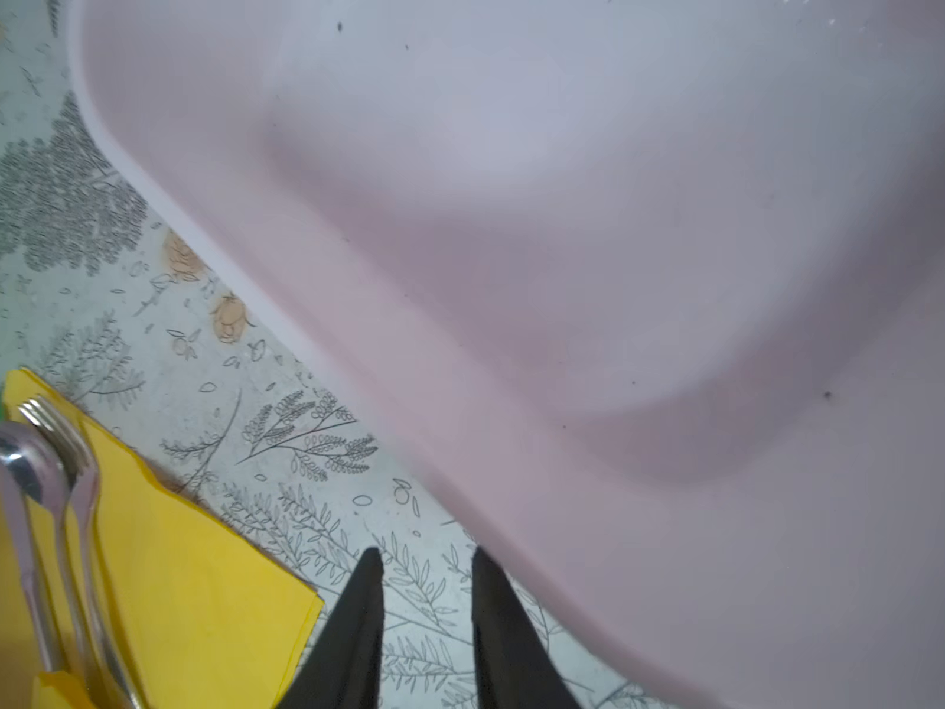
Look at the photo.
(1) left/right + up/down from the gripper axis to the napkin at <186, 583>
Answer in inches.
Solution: left: 4.1 inches; down: 3.1 inches
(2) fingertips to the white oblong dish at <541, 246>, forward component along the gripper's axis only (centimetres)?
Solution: 7.1 centimetres
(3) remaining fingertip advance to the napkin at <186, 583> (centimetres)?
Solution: 5.2 centimetres
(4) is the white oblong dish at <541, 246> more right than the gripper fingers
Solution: yes
